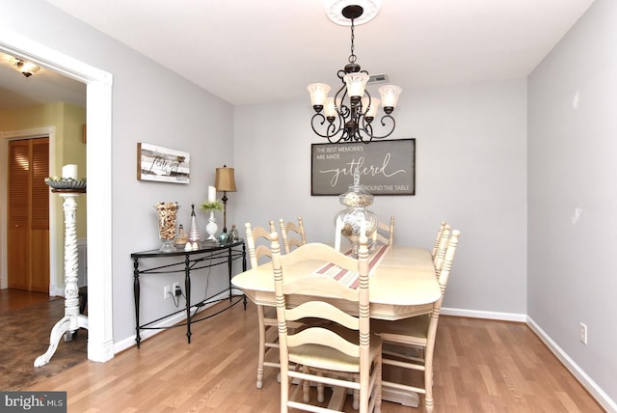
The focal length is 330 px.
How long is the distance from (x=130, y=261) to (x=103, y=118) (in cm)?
111

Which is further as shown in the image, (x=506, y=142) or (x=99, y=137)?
(x=506, y=142)

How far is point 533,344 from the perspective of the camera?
8.98 feet

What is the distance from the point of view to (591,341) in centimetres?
208

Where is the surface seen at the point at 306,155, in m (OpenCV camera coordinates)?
(-0.03, -0.59, 3.91)

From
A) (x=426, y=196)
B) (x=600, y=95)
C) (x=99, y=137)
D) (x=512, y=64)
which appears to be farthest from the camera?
(x=426, y=196)

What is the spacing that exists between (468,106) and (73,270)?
3.86 meters

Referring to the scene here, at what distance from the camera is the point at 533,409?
6.08ft

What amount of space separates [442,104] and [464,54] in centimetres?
74

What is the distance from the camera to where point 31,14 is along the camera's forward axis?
1961 millimetres

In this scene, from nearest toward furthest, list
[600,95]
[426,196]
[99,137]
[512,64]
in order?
1. [600,95]
2. [99,137]
3. [512,64]
4. [426,196]

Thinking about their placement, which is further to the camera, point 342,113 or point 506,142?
point 506,142

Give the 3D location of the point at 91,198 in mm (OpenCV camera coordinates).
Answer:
(-1558, -59, 2391)

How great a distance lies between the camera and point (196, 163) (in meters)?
3.48

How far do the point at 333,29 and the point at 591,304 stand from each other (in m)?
2.47

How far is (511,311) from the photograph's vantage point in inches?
130

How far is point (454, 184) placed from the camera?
3434 millimetres

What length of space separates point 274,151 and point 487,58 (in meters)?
2.36

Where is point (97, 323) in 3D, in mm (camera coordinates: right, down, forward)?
(-1525, 848, 2414)

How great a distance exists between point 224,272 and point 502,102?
3.54 metres

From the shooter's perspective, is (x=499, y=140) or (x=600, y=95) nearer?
(x=600, y=95)

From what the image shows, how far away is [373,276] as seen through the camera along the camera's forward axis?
1.84m

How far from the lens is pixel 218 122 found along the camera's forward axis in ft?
12.7
